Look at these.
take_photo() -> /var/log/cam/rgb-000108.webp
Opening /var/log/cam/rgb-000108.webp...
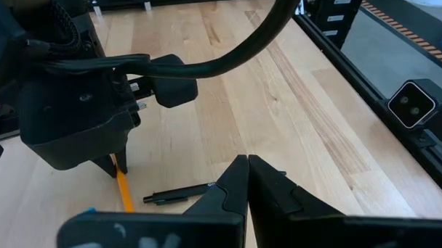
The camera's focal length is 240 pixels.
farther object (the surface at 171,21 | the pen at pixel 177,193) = surface at 171,21
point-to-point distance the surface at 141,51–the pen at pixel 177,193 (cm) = 28.5
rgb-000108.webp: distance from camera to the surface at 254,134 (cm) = 28.9
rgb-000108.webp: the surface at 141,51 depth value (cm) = 41.3
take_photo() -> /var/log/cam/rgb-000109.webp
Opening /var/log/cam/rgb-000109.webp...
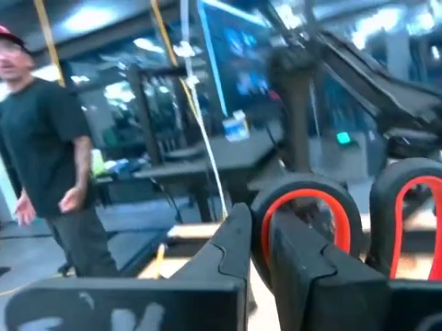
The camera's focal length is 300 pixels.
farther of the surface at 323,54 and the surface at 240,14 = surface at 240,14
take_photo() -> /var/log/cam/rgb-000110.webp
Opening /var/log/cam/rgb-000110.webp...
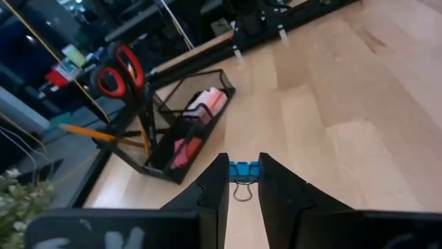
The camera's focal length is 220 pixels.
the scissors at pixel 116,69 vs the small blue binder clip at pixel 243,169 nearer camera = small blue binder clip
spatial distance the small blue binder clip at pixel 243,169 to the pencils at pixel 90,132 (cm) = 24.5
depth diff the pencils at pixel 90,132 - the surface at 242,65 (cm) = -21.4
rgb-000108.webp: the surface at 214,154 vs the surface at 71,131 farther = surface at 214,154
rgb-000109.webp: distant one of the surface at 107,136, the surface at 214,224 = surface at 107,136
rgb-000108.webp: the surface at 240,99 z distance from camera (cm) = 33.1
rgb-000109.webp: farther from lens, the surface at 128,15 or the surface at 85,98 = surface at 85,98
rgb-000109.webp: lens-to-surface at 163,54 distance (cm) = 306.9
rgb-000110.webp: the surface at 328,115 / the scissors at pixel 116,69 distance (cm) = 27.6
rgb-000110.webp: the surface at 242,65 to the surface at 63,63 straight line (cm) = 201.6
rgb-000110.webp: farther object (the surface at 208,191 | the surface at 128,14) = surface at 128,14
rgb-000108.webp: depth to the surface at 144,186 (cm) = 24.3
